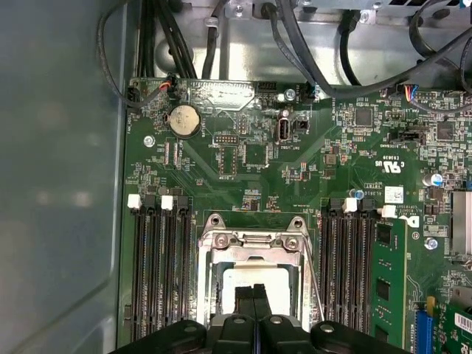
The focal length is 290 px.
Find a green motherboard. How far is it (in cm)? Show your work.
Position in the image: (371, 169)
Opposite edges: (122, 212), (459, 219)
Apparent size = sqrt((459 - 122)^2 + (219 - 212)^2) = 337 px
Actual size: about 22.7 cm
Distance from the camera = focal length * actual size / apparent size = 290 * 22.7 / 337 = 19.5 cm
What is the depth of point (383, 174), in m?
0.20
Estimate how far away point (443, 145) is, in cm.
20.2
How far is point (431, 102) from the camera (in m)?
0.20
